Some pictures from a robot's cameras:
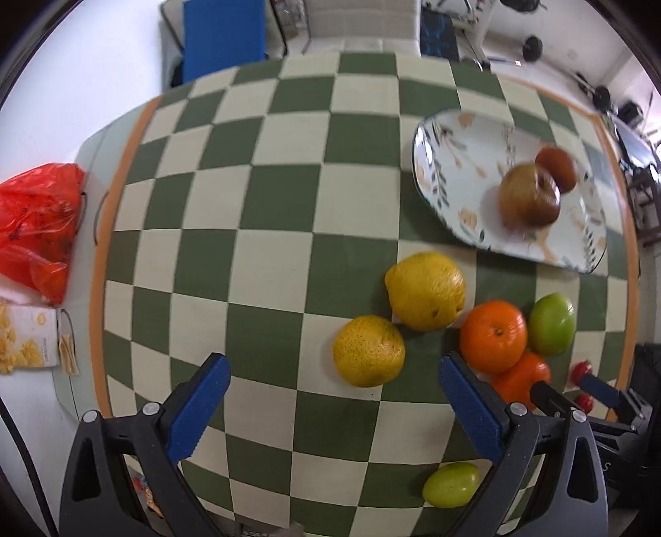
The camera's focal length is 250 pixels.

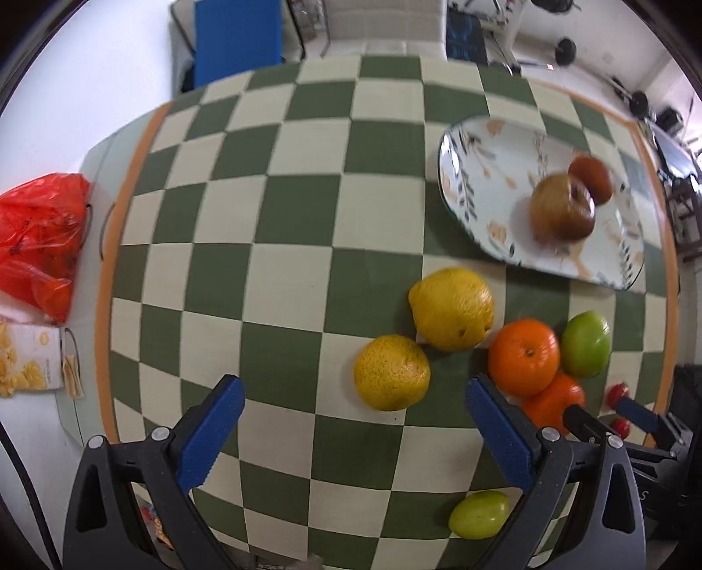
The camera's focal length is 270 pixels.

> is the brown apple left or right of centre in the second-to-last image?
right
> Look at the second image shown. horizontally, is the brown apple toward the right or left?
right
